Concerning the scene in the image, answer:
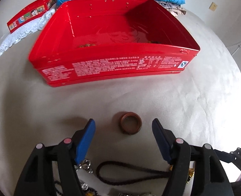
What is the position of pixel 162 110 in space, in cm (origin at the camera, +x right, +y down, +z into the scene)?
(6.2, 1.8, 14.6)

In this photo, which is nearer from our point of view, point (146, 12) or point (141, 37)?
point (141, 37)

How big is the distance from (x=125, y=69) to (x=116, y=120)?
7.1 centimetres

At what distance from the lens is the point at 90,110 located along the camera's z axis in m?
0.137

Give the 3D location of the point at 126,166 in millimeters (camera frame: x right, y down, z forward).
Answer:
(7, 87, 112)

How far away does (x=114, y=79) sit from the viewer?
157 mm

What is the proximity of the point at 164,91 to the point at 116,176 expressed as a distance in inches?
5.69

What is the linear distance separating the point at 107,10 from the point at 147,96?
270 millimetres

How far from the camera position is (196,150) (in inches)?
2.45

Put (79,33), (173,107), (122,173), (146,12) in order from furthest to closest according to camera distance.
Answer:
(146,12), (79,33), (173,107), (122,173)

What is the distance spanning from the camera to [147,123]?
137mm

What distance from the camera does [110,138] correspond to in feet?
0.415

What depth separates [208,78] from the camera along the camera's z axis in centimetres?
18.5

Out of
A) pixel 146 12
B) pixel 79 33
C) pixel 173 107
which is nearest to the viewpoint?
pixel 173 107

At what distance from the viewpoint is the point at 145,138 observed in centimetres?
13.0

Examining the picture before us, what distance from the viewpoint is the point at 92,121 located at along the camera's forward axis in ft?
0.360

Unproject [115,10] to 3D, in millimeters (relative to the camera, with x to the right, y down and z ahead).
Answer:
(-17, -252, 224)

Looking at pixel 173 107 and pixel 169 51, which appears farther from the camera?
pixel 173 107

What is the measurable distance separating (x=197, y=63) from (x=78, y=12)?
1.140 ft

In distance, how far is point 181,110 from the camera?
5.84 inches

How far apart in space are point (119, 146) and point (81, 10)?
33.2 cm

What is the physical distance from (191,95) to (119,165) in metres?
0.166

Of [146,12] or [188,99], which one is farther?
[146,12]
